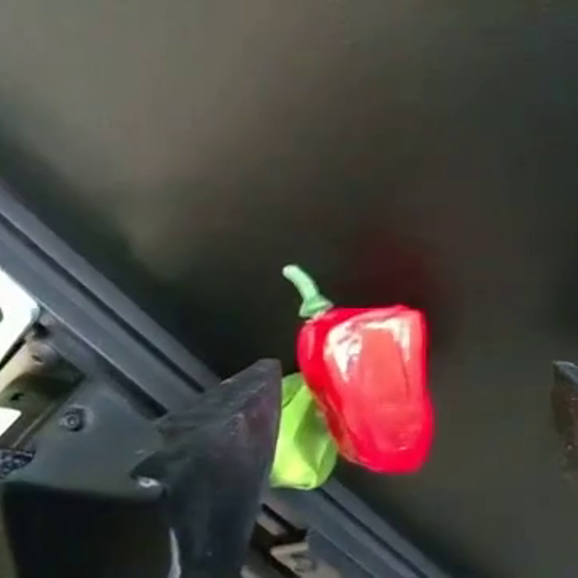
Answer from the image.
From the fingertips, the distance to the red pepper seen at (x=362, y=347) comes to 11 mm.
